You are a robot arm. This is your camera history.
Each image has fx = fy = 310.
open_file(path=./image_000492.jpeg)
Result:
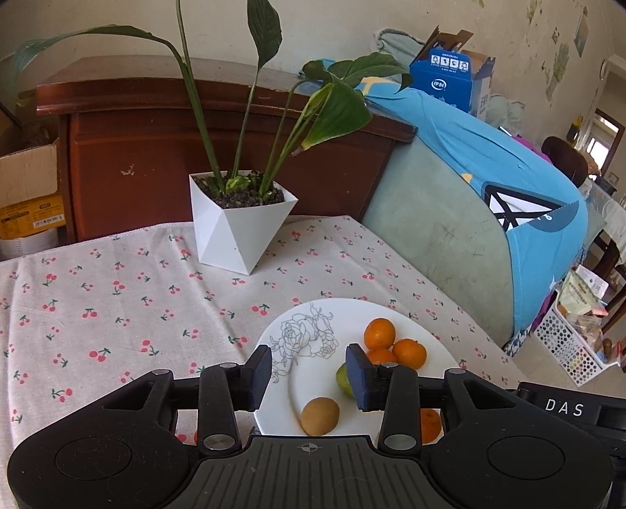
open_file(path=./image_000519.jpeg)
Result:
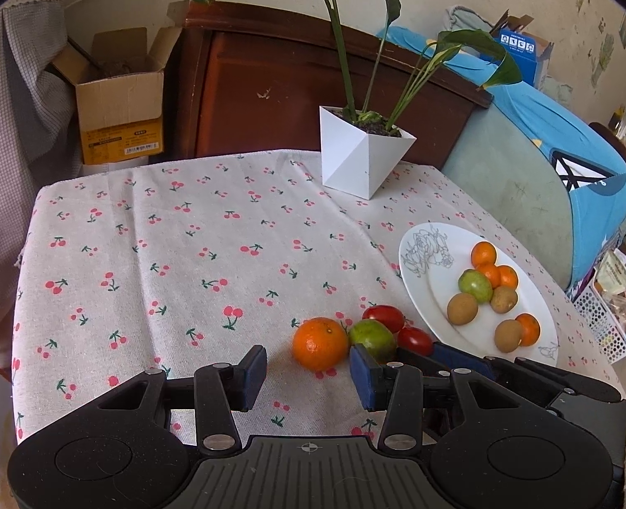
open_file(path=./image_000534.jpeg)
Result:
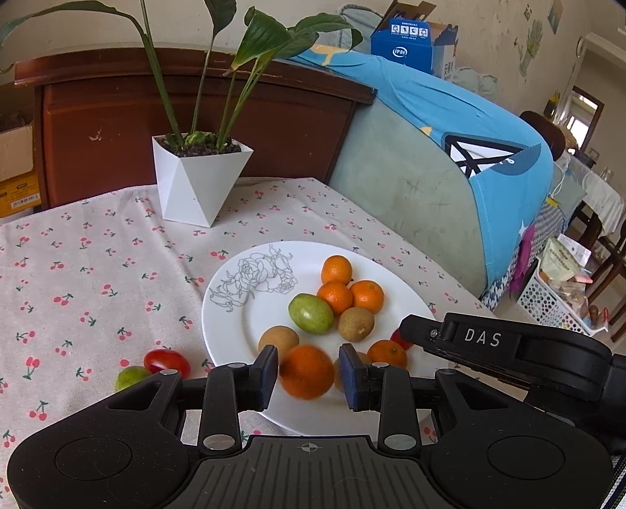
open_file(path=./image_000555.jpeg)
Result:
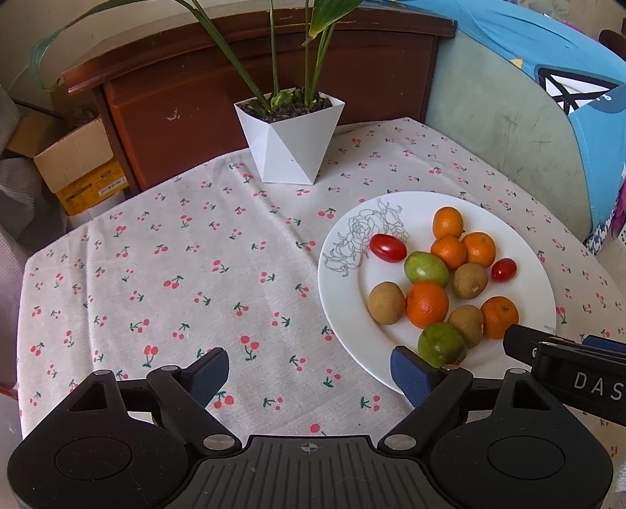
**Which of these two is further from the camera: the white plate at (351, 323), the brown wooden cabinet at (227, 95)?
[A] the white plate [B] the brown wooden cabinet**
B

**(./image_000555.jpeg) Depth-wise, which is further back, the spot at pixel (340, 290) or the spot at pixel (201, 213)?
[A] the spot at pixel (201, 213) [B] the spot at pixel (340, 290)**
A

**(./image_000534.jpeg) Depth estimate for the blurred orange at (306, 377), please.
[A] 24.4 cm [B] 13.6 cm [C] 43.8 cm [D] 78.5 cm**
B

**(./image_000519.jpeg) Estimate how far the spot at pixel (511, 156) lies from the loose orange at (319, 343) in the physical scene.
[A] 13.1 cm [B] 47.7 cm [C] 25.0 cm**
B

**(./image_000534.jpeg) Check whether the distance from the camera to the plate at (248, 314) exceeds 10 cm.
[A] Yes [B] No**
A

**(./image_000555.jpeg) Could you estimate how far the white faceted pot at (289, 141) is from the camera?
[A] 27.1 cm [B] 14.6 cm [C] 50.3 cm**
A

